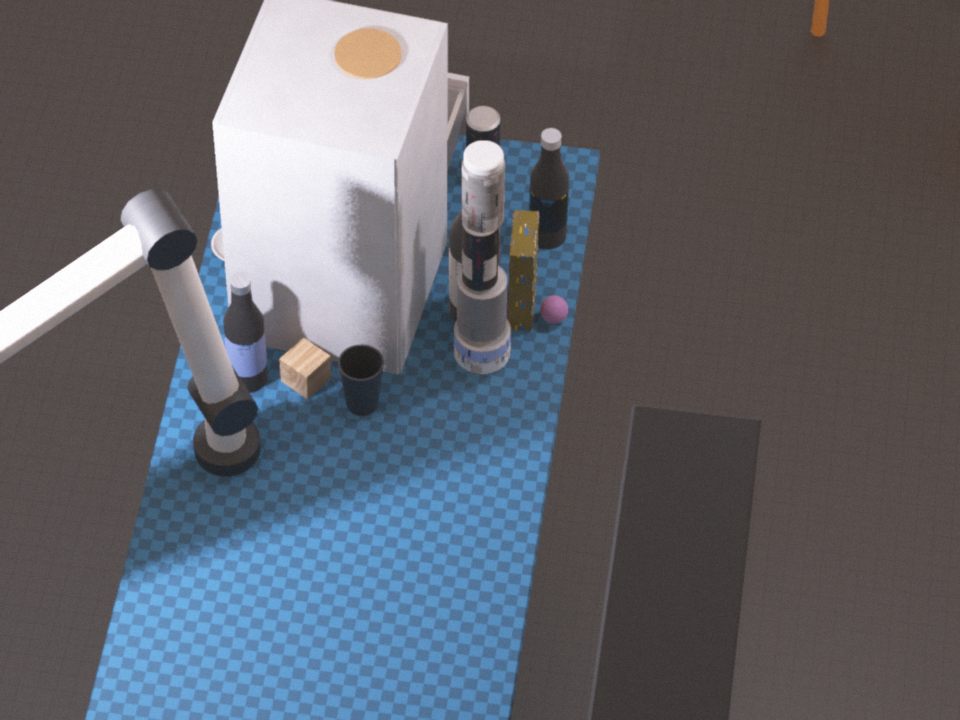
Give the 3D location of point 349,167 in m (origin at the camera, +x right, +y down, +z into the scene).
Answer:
(-0.183, -0.270, 4.488)

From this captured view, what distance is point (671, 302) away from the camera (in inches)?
231.75

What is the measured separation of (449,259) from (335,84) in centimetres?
39.3

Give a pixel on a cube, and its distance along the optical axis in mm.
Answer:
[305,368], 4771 mm

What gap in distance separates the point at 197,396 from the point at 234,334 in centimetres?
12.8

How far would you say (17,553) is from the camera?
5528 millimetres

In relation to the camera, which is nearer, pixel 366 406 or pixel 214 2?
pixel 366 406

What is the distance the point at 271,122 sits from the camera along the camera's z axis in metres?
4.49

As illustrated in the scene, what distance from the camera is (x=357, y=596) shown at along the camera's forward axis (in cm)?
458.3

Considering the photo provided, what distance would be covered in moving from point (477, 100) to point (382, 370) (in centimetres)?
156.9

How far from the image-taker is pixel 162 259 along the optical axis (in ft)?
14.02

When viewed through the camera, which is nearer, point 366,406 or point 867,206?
point 366,406

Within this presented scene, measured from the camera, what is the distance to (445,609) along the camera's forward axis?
457.1 cm

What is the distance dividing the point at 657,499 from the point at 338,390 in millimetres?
1044

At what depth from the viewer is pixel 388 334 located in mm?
4762

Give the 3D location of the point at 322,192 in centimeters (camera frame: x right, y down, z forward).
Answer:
(-22.4, -23.8, 454.6)

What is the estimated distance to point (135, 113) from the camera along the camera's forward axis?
6166mm

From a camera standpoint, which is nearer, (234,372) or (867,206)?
(234,372)
